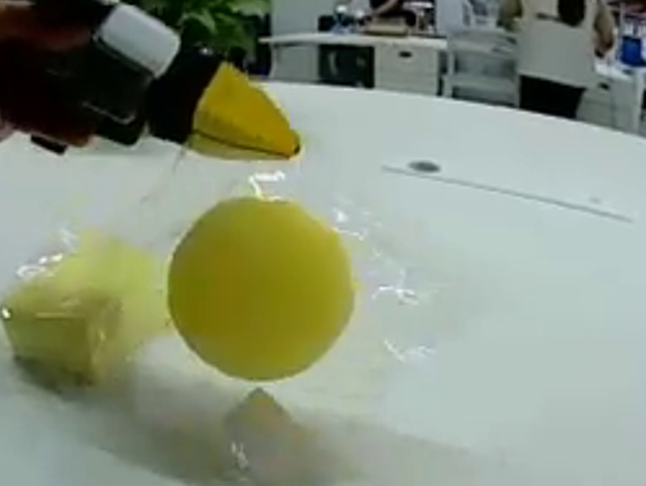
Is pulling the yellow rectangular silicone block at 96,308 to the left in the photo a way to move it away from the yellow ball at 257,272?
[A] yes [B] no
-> A
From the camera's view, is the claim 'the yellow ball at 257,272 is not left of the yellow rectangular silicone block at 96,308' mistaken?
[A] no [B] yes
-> A
